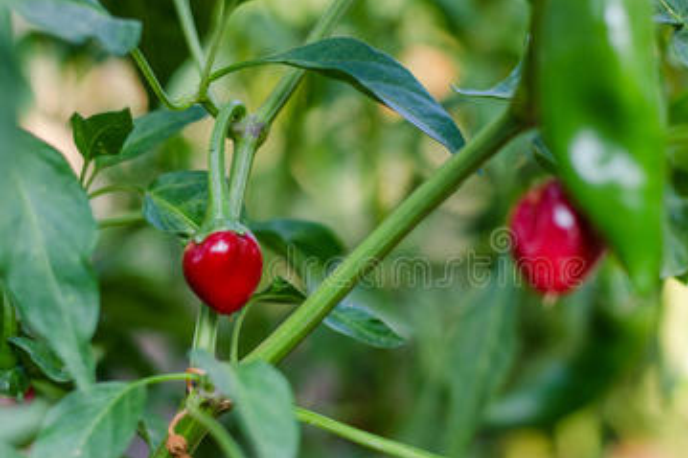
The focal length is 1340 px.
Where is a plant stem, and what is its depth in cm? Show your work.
Position in the image: (386, 238)
Edge pixels: (244, 361), (512, 117)
Apparent size = √((512 − 244)² + (361 − 117)²) = 362 px
Actual size ≈ 8.1 cm
Depth = focal length × actual size / apparent size = 1340 × 8.1 / 362 = 30.0 cm
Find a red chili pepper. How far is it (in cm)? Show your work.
Position in the image: (552, 240)
Edge pixels: (537, 186), (568, 292)
Apparent size = √((568 − 537)² + (292 − 186)²) = 110 px
Actual size ≈ 2.5 cm
Depth = focal length × actual size / apparent size = 1340 × 2.5 / 110 = 30.5 cm
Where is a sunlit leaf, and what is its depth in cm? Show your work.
Position in the image: (374, 83)
Edge pixels: (253, 60), (462, 137)
Apparent size = √((462 − 253)² + (137 − 60)²) = 223 px
Actual size ≈ 5.2 cm
Depth = focal length × actual size / apparent size = 1340 × 5.2 / 223 = 31.2 cm
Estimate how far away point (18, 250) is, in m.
0.274
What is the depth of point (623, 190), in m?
0.272
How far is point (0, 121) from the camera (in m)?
0.216
